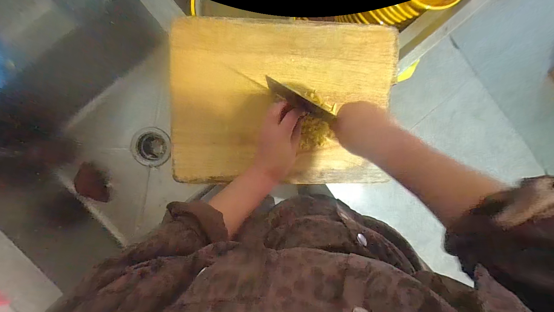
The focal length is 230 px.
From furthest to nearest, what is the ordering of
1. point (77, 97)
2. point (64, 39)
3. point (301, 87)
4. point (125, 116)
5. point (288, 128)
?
1. point (125, 116)
2. point (77, 97)
3. point (64, 39)
4. point (301, 87)
5. point (288, 128)

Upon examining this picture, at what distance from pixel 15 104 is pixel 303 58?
60.9cm

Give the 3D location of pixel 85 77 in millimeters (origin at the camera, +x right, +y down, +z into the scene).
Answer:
(-476, -194, 580)

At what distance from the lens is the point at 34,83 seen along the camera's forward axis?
50.2 centimetres

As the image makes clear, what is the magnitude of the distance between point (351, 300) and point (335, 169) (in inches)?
13.01

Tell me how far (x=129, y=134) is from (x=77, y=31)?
0.966ft

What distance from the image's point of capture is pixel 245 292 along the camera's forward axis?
160mm

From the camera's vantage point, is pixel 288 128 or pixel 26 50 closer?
pixel 288 128

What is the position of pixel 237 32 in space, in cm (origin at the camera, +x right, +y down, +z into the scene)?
(-7.6, -23.7, 44.9)

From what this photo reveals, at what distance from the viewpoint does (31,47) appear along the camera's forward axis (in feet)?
1.53

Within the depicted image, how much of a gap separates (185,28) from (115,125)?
0.44 m

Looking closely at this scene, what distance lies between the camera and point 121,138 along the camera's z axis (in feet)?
2.35

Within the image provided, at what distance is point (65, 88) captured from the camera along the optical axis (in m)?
0.56

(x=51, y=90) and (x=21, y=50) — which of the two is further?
(x=51, y=90)

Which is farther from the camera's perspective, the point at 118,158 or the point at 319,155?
the point at 118,158

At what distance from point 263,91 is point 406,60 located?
1.029ft

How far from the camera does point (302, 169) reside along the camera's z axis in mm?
462

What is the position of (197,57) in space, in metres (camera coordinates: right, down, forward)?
(-0.144, -0.178, 0.426)

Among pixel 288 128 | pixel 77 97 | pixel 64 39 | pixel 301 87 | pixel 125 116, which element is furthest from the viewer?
pixel 125 116

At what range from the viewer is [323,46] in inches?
18.12

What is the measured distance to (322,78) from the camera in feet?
1.52

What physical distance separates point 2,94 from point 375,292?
28.26 inches

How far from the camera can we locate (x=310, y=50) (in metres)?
0.46
